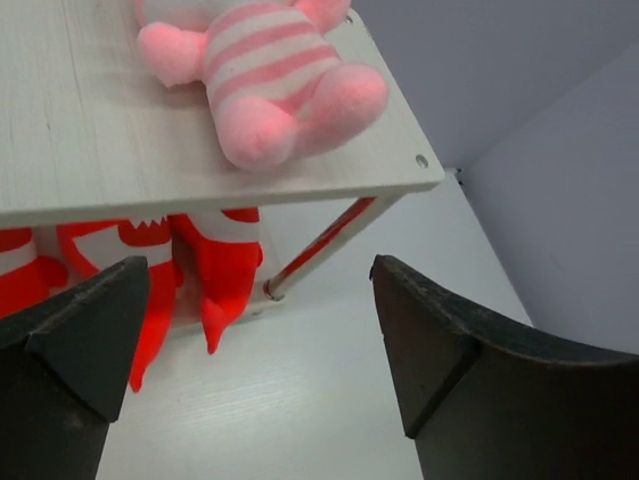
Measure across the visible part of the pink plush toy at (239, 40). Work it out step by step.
True span ≈ 12.4 cm
Edges: (152, 67), (349, 7)
Span in pixels = sqrt((349 - 152)^2 + (67 - 7)^2) = 206 px
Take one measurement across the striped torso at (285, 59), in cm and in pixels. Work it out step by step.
True span ≈ 7.5 cm
Edges: (205, 58), (339, 61)
Span in pixels = sqrt((339 - 205)^2 + (61 - 58)^2) = 134 px
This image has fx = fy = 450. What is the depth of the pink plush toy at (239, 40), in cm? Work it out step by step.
Distance from the camera = focal length * true span / span in pixels = 450 * 12.4 / 206 = 27.1 cm
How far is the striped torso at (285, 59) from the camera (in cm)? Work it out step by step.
Distance from the camera = focal length * true span / span in pixels = 450 * 7.5 / 134 = 25.2 cm
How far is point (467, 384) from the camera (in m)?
0.08
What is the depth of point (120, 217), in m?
0.24
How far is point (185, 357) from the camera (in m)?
0.54
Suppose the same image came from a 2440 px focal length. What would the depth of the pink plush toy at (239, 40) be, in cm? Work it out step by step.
Distance from the camera = focal length * true span / span in pixels = 2440 * 12.4 / 206 = 146.9 cm
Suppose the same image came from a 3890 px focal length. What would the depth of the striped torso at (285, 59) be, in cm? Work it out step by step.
Distance from the camera = focal length * true span / span in pixels = 3890 * 7.5 / 134 = 217.7 cm
